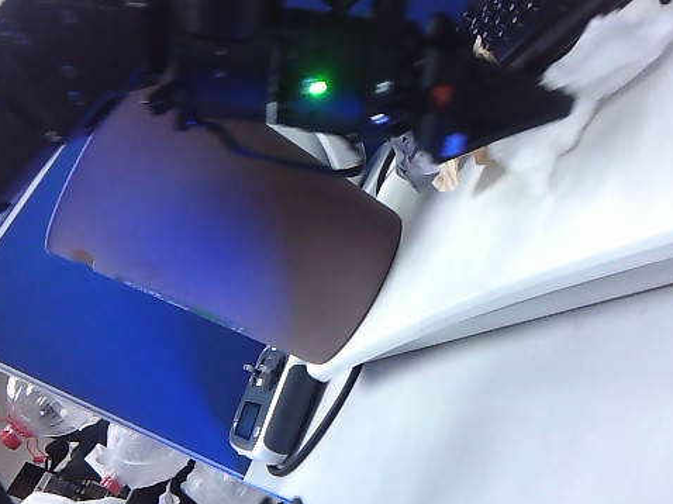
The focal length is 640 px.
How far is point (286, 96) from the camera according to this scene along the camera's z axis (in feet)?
0.998

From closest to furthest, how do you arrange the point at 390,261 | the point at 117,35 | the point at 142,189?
the point at 117,35 < the point at 142,189 < the point at 390,261

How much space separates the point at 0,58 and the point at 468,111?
22.0 cm

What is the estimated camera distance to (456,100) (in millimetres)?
304

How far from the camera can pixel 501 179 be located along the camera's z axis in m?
0.424

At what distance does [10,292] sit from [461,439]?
0.654 metres

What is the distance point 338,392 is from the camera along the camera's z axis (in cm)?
67.8

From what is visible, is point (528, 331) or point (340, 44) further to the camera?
point (528, 331)

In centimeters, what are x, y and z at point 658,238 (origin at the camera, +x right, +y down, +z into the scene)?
(12.6, -0.5, 25.2)

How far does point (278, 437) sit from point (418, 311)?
1.102 ft

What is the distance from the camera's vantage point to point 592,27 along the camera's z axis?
0.397m

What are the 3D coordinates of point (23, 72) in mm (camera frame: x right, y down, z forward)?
(-142, -81, 294)

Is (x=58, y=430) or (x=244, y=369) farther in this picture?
(x=58, y=430)

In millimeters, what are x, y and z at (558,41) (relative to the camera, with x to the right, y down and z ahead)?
(145, -138, 421)

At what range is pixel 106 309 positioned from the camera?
861 mm

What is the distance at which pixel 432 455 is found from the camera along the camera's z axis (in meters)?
0.432

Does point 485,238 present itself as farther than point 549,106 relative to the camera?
Yes

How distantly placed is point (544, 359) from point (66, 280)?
0.680 metres

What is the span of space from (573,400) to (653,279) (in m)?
0.077

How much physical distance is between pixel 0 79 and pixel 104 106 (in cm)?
5.0

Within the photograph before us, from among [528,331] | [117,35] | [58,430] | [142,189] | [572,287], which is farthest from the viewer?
[58,430]

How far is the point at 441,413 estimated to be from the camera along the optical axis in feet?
1.478

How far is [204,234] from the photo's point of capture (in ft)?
1.638
